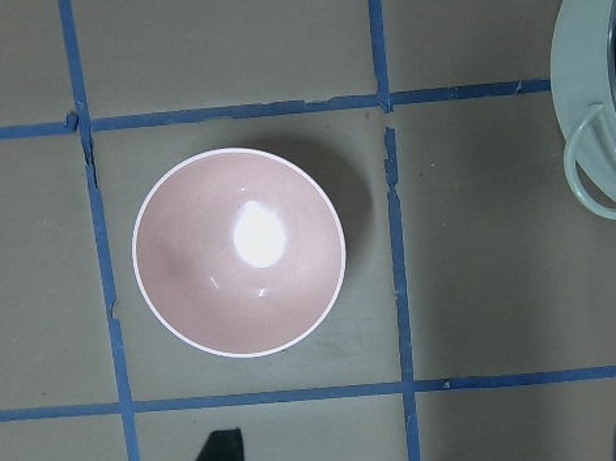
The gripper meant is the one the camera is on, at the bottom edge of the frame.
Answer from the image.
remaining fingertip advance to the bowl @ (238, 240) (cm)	32.7
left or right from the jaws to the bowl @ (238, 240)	left
